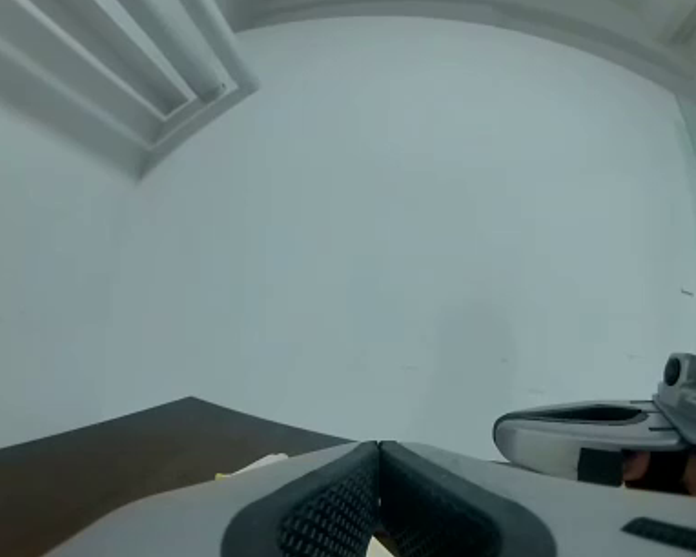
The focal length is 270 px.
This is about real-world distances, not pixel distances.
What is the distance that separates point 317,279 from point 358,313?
17.4cm

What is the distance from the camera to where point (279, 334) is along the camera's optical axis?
34.84 inches

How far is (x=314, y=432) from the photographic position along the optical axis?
2.562ft

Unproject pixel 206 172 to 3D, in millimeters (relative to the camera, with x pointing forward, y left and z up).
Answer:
(1087, 593, 453)

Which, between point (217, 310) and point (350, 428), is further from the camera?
point (217, 310)

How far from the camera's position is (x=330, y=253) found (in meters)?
0.90

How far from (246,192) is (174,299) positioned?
50.0cm

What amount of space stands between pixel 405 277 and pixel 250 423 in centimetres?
66.6

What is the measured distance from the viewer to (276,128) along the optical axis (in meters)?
1.06

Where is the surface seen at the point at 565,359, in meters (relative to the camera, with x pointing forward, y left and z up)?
(0.692, -0.689, -0.245)

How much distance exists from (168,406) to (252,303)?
444mm

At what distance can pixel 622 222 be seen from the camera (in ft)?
2.39

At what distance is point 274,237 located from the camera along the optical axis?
3.137ft

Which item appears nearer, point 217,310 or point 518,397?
point 518,397

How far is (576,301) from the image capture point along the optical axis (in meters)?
0.72

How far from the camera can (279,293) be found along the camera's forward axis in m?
0.91

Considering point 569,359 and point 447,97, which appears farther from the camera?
point 447,97

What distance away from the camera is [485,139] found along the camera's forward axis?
87.9cm

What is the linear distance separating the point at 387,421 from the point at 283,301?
0.51 metres

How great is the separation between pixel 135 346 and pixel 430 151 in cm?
138.6

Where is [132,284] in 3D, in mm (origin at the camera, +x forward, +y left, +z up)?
(1064, 947, -7)
